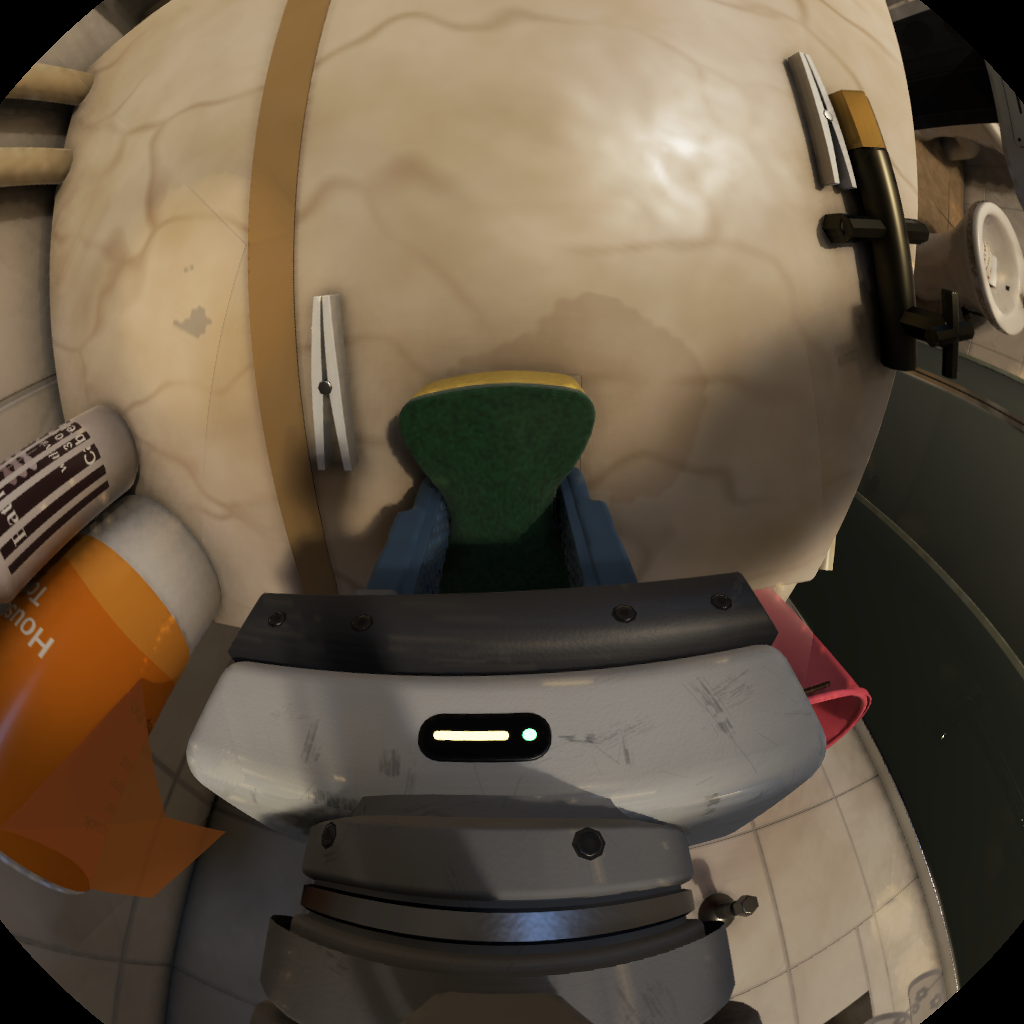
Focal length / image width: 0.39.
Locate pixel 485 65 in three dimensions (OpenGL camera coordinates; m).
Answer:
(-0.010, 0.166, -0.078)

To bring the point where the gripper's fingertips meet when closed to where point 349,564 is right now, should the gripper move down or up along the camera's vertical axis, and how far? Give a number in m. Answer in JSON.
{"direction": "down", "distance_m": 0.036}

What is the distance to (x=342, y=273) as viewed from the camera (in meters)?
0.122

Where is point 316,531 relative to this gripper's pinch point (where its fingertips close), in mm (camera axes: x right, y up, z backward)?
(-94, -18, -17)

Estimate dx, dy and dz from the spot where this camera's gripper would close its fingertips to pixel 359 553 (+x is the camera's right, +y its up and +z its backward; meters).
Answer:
(-0.074, -0.030, -0.026)

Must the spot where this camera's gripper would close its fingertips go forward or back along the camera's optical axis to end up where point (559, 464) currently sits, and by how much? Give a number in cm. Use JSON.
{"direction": "back", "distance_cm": 3.2}

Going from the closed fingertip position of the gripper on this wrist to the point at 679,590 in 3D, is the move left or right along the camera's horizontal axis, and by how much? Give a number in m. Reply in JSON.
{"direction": "right", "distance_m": 0.038}

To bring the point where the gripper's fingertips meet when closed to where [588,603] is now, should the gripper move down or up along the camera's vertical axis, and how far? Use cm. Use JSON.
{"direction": "down", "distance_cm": 2.6}

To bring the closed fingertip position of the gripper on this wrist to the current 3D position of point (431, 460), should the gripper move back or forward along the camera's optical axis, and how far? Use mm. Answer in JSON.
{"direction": "back", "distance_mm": 33}

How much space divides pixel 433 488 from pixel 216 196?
170 millimetres

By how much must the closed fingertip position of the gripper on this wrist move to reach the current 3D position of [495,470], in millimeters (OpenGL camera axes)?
(-2, 5, 32)

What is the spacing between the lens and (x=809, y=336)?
0.132 m

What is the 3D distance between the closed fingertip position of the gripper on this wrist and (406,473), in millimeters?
43

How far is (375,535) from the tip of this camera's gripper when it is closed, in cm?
6.9

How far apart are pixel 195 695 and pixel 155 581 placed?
302 millimetres

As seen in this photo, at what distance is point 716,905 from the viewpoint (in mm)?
267

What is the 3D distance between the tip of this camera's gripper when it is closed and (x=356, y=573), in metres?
0.094

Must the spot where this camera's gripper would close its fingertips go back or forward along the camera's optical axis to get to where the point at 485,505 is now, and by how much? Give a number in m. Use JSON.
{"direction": "back", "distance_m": 0.025}

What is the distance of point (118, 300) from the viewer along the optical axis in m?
0.111

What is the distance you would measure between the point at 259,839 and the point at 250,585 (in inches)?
15.36
